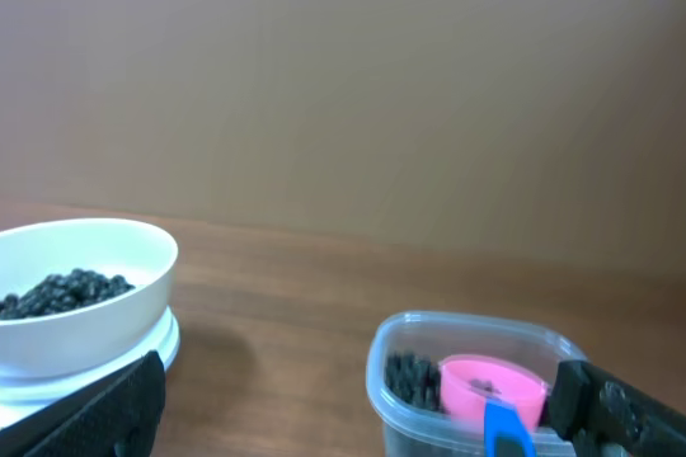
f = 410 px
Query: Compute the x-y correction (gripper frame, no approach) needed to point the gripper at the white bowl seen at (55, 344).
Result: 20.1 cm to the left / 10.7 cm down.
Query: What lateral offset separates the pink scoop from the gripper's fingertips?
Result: 8.8 cm to the right.
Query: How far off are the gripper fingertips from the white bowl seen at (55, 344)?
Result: 26.5 cm.
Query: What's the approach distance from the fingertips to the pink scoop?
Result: 17.5 cm.
